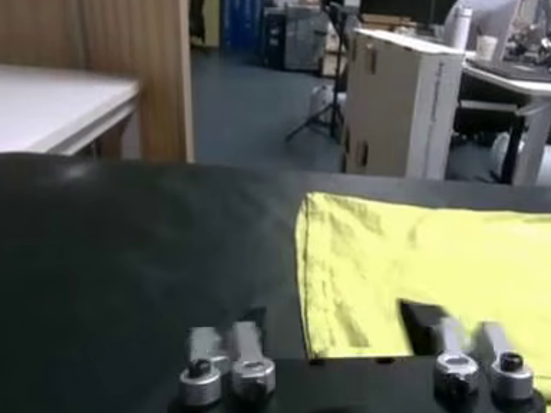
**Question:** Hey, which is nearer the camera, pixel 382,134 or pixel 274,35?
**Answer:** pixel 382,134

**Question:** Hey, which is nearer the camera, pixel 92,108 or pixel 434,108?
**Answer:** pixel 92,108

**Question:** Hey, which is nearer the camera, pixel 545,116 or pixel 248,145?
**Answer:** pixel 545,116

